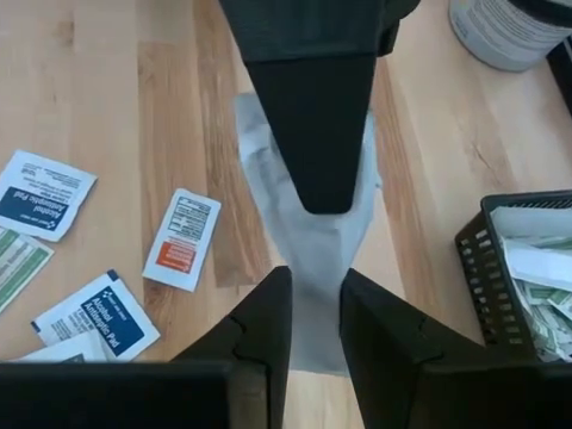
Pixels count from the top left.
### Which object, the spot at <240, 163> or the spot at <404, 355>, has more distance to the camera?
The spot at <240, 163>, it's more distant.

### Nearer to camera: the spot at <309, 400>, or the spot at <274, 25>?
It's the spot at <274, 25>.

### What is the Euclidean distance between the spot at <374, 346> and the spot at <274, 25>?
About 6.5 cm, straight-line.

### The spot at <309, 400> is how far from the spot at <281, 343>?
It's about 18.4 cm.

### Need the farther of the spot at <138, 117> and the spot at <281, 343> from the camera.
the spot at <138, 117>

### quick q: the spot at <374, 346> under 4 cm from the cam? Answer yes or no.
no

### The spot at <138, 117> and the spot at <404, 355>: distance?
Looks like 25.6 cm.

